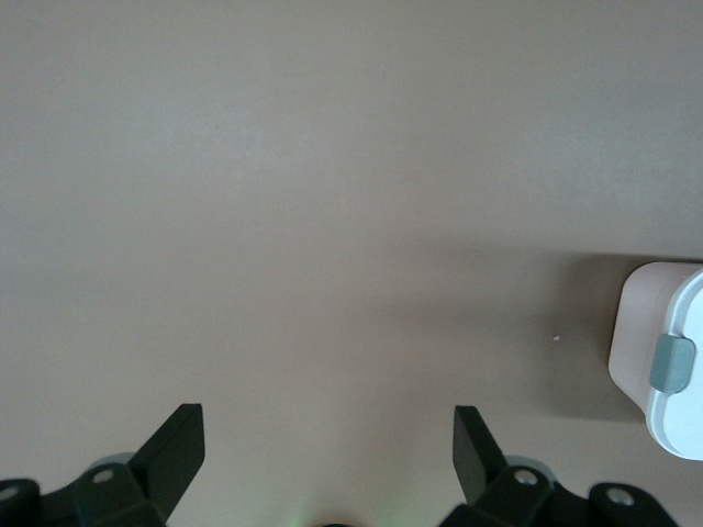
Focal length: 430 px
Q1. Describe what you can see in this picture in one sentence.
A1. Two black gripper fingers reach in from the bottom edge over a plain, pale grey surface, with a whitish lidded container with a grey latch partly in view on the right.

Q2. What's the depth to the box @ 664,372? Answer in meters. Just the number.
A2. 0.472

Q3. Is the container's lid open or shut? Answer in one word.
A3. Shut

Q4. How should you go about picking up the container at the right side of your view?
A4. Move right until the whole container is in view, then grip it gently by its opposite sides without pressing on the latch.

